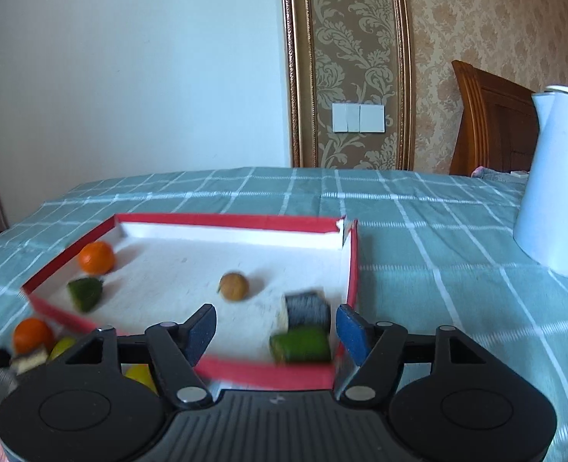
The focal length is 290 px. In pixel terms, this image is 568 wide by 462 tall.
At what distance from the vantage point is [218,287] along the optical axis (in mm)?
260

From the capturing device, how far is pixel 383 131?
836 mm

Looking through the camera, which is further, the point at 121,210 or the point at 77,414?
the point at 121,210

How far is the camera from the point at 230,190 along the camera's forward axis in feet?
1.658

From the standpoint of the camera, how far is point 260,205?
44.3 centimetres

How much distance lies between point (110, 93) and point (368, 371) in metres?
1.008

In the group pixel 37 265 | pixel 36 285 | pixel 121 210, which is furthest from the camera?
pixel 121 210

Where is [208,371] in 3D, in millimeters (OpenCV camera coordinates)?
(-47, 86, 158)

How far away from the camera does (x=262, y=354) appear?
18.9cm

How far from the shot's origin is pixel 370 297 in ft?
0.790

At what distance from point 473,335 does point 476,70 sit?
1.087 metres

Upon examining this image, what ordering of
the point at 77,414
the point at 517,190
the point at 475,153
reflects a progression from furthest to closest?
1. the point at 475,153
2. the point at 517,190
3. the point at 77,414

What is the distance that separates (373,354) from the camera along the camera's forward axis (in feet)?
0.236

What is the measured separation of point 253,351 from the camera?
0.192 metres

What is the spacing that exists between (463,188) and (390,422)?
1.942 feet

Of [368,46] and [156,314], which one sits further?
[368,46]

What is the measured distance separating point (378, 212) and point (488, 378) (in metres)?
0.366

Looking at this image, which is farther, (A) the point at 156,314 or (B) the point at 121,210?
(B) the point at 121,210

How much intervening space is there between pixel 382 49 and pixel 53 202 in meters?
1.029

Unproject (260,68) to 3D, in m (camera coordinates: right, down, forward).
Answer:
(-0.069, -0.502, 0.783)

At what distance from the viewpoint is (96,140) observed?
785 millimetres

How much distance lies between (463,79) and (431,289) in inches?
37.27

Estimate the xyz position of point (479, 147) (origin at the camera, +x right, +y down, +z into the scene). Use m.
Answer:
(0.682, -0.295, 0.802)
